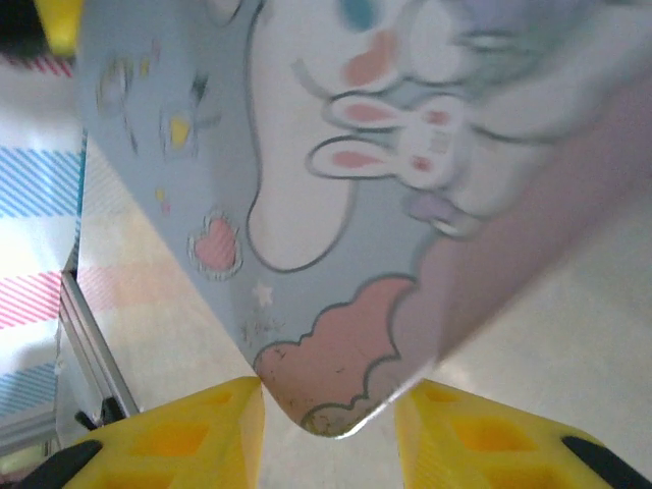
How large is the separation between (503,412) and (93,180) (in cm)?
45.8

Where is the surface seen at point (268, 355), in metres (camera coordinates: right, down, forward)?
(-0.012, 0.025, 0.092)

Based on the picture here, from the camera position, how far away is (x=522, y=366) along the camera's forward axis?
0.126 meters

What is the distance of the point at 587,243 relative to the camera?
4.38 inches

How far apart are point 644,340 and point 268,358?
0.320 ft

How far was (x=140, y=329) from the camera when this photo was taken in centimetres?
36.1

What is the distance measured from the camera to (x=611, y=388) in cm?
11.0

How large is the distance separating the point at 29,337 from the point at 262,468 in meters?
0.516

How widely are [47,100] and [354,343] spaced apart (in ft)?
1.681

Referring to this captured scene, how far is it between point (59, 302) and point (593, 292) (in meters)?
0.658

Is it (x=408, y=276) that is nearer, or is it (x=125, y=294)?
(x=408, y=276)

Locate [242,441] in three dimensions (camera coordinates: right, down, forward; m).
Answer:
(-0.014, 0.035, 0.071)

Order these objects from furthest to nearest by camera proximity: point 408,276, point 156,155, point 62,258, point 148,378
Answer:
point 62,258, point 148,378, point 156,155, point 408,276

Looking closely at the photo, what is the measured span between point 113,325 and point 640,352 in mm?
436

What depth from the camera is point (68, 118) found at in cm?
46.7

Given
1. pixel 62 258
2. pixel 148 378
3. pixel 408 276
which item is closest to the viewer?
pixel 408 276

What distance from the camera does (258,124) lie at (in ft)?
0.275

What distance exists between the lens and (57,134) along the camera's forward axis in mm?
467

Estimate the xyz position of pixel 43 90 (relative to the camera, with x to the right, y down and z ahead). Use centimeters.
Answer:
(-30.6, -17.1, 43.6)

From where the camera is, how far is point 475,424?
6.8 cm

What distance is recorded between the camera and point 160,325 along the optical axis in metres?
0.328

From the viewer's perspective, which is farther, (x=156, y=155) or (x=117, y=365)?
(x=117, y=365)

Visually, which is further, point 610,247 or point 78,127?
point 78,127
